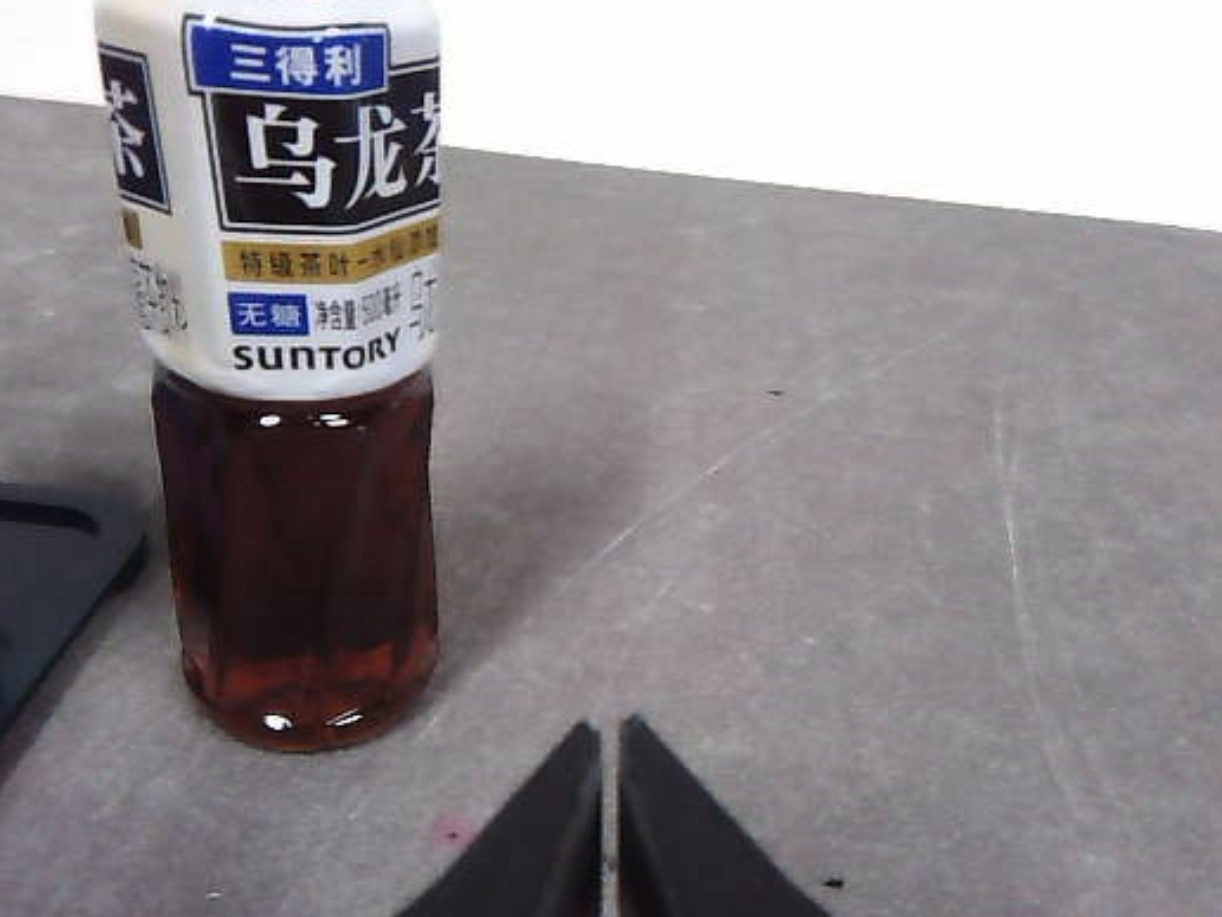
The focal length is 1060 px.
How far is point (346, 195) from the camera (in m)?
0.185
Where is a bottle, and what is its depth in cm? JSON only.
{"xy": [266, 58], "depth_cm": 16.9}
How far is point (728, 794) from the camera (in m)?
0.267
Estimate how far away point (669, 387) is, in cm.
44.1
